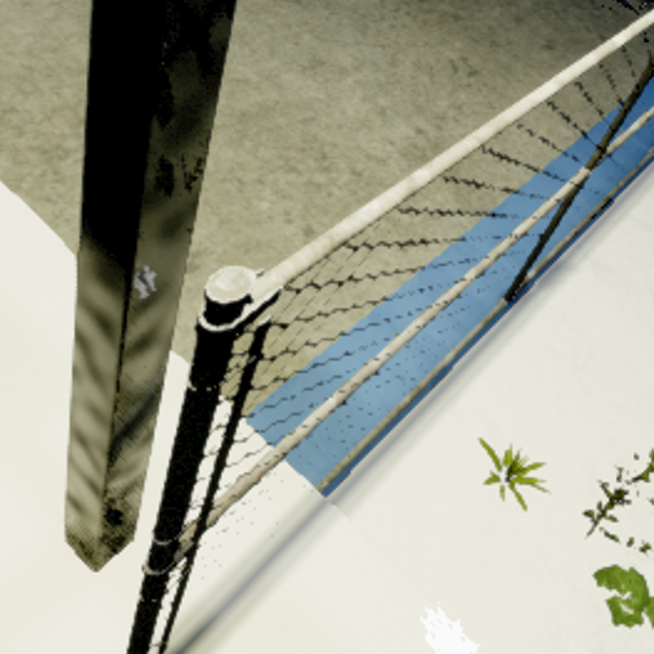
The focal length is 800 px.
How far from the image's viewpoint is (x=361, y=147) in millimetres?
4972

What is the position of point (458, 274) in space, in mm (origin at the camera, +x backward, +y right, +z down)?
(-4510, 760, -322)

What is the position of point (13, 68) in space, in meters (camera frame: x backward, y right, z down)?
(-4.64, -1.85, -1.56)

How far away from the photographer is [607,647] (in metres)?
3.47

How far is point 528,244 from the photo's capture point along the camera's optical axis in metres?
4.80

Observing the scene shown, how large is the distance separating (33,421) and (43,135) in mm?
1832

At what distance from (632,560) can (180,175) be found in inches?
119

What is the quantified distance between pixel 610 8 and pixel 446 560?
5742 mm

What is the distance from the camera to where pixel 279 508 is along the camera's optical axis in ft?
10.9

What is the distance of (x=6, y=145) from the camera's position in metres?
4.27

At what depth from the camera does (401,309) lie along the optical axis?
426 centimetres

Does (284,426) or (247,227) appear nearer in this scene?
(284,426)

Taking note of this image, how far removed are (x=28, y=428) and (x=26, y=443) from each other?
61 millimetres

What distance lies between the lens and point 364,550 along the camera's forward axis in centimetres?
332

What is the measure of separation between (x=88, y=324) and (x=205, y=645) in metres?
1.46

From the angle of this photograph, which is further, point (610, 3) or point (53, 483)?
point (610, 3)

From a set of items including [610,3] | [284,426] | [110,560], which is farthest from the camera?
[610,3]

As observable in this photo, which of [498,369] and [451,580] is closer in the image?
[451,580]

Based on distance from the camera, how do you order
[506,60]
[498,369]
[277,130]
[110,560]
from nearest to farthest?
[110,560] → [498,369] → [277,130] → [506,60]

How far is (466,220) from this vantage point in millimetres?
4802

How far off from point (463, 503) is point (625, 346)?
4.95ft

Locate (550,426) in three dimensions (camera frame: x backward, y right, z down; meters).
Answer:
(-4.06, 1.13, 0.46)

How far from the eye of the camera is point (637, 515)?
12.7 feet
